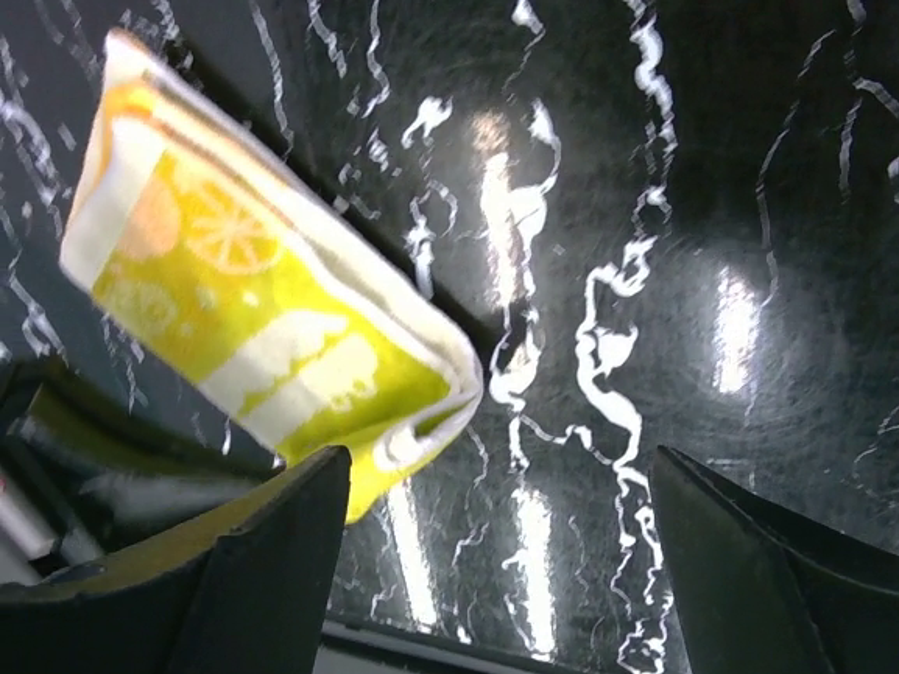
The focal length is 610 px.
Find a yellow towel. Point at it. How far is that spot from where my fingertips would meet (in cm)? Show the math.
Where the fingertips would meet: pixel (497, 459), depth ~ 14.9 cm
Yellow towel: pixel (203, 245), depth ~ 25.8 cm
Ahead = object depth - fingertip depth = 25.8 - 14.9 = 10.9 cm
Right of the fingertips ~ -12.7 cm
Down from the fingertips ~ -7.7 cm
Straight-line distance = sqrt(ahead**2 + right**2 + down**2) = sqrt(10.9**2 + (-12.7)**2 + (-7.7)**2) = 18.4 cm
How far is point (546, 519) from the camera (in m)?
0.29
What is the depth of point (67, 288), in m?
0.33
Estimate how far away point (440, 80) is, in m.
0.21
